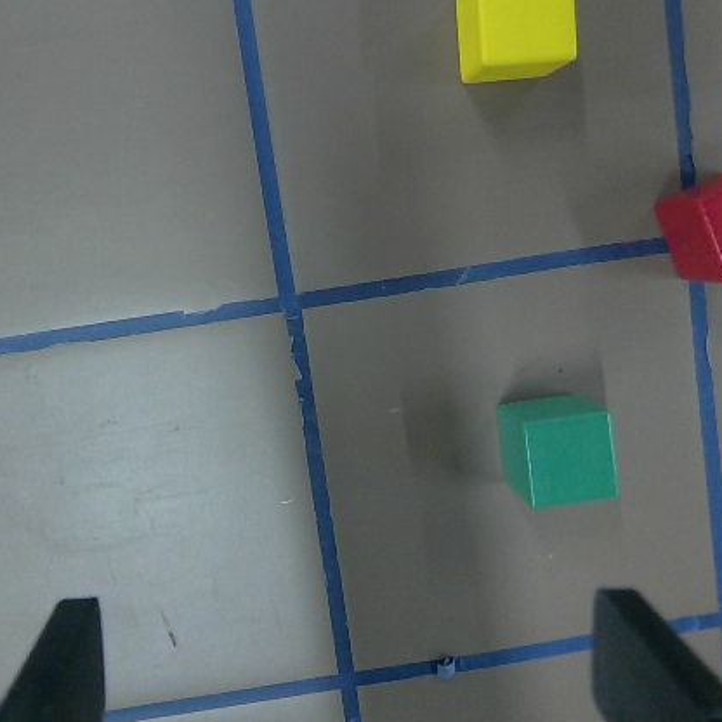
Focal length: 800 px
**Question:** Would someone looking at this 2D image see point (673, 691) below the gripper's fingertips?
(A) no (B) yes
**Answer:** B

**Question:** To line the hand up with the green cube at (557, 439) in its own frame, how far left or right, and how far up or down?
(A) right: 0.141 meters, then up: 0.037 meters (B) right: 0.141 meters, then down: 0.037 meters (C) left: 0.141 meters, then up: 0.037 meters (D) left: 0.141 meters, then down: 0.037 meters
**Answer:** B

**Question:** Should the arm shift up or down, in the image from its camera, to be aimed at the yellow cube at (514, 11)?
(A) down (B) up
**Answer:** B

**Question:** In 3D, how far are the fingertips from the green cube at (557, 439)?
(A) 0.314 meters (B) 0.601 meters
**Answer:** A

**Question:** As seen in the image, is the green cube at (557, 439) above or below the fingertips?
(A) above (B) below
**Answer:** A

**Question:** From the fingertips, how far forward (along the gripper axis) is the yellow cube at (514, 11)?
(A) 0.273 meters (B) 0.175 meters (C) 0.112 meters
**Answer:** A

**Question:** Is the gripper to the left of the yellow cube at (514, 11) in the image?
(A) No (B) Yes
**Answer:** B

